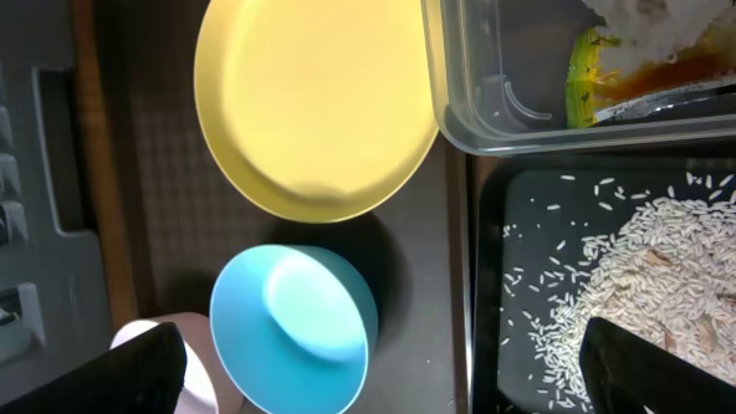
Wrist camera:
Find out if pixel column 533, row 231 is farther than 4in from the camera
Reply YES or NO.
YES
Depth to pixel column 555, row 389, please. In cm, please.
24.0cm
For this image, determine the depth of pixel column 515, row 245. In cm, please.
23.9cm
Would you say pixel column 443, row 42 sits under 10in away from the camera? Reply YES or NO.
YES
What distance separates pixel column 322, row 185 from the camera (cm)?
28.4cm
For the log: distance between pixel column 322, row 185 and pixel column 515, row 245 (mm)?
133mm
